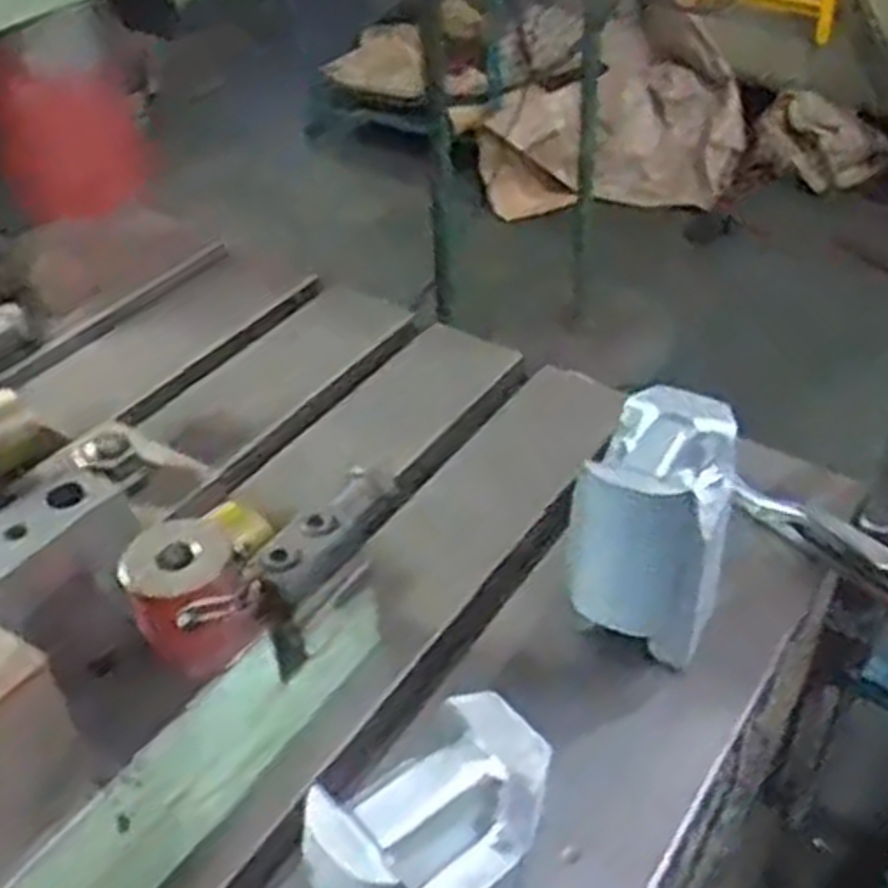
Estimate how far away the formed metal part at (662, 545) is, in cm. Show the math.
Opposite edges: (704, 395), (659, 664)
Physical size ≈ 16.5 cm
Apparent size = √((704 - 659)² + (664 - 395)²) = 273 px
Focal length ≈ 1150 px
Depth = focal length · physical size / apparent size = 1150 · 16.5 / 273 = 69.5 cm
